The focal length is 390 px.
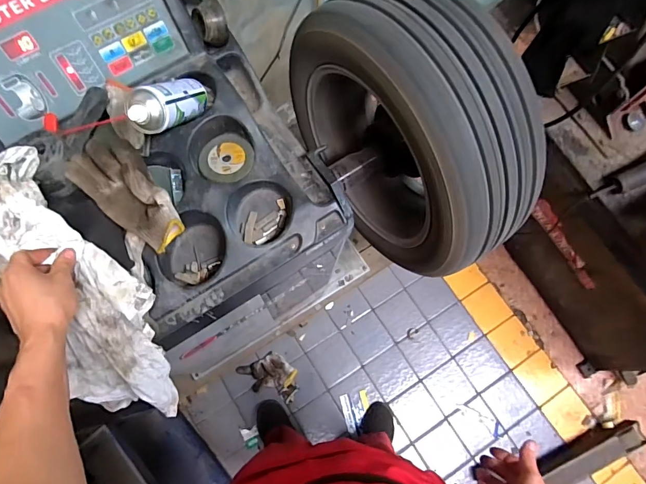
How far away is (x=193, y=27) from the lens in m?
0.679

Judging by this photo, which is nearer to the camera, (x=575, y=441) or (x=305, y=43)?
(x=305, y=43)

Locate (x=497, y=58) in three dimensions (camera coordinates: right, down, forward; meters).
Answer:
(0.263, -0.277, 0.616)

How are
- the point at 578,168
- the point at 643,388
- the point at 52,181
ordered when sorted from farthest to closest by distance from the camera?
the point at 643,388 → the point at 578,168 → the point at 52,181

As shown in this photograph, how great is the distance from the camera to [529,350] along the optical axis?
150.4cm

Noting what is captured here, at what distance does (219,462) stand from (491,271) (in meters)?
1.262

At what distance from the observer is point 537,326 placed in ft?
5.067

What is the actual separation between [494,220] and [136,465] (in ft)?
3.263

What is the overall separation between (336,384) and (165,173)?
1042 millimetres

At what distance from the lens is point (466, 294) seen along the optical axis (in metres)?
1.544

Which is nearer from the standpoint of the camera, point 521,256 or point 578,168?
point 578,168

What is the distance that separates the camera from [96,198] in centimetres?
57.3

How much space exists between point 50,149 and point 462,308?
140.5cm

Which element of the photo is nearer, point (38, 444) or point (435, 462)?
point (38, 444)

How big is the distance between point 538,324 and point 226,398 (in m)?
1.238

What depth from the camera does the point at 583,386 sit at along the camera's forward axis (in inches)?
58.08

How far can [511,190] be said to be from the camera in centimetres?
67.1

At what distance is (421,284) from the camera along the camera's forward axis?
1534 mm

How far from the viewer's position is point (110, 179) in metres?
0.592

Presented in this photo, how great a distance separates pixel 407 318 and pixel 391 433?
0.422m

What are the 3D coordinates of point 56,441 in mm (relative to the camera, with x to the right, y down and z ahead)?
(-270, 203, 370)

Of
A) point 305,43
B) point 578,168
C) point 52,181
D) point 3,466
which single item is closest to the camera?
point 3,466

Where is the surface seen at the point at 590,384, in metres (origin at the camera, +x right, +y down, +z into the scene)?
(0.988, 0.533, 1.466)
